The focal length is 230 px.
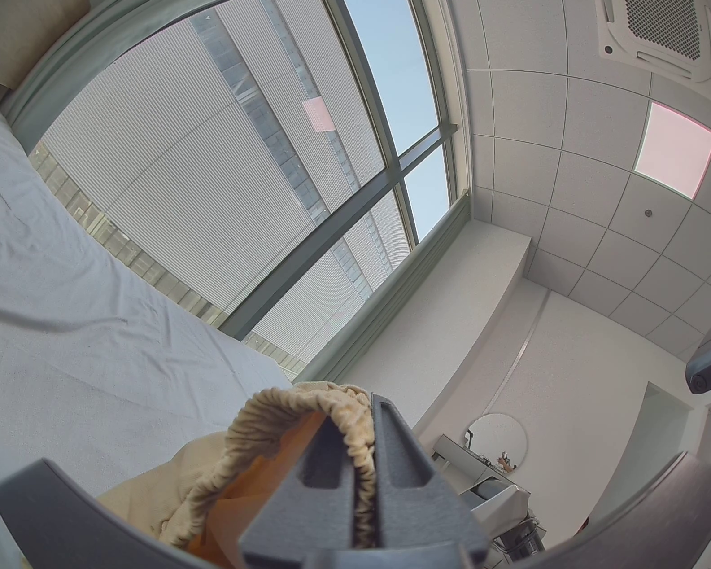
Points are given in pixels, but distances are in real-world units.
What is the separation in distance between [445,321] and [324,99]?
6.545ft

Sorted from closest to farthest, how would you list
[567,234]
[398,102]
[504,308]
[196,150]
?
[196,150]
[398,102]
[567,234]
[504,308]

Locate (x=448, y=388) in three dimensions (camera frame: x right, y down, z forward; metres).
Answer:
(0.850, 0.955, 1.940)

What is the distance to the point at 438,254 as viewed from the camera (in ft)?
7.886

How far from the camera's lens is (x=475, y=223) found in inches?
101.50

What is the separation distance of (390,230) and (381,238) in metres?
0.123

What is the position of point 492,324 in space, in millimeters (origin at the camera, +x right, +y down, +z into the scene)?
(1452, 428, 2226)

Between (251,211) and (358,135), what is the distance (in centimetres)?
89.0

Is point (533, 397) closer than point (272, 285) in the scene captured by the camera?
No

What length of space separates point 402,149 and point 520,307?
2.320 m

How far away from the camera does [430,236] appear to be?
2.177 metres

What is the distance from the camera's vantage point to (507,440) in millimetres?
1811

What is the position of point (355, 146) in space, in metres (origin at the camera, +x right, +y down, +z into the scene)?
(-0.002, -0.945, 1.444)

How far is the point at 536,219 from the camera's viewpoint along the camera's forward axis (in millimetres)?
1954

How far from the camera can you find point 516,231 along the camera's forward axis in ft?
7.447

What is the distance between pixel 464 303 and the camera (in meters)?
2.098

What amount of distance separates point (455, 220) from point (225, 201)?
7.406 feet

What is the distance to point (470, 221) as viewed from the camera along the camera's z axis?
261.1 centimetres

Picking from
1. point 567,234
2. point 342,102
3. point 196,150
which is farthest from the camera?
point 567,234

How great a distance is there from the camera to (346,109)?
4.139ft

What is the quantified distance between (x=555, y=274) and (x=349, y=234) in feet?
8.232

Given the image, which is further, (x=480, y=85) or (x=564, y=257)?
(x=564, y=257)

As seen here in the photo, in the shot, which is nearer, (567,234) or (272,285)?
(272,285)
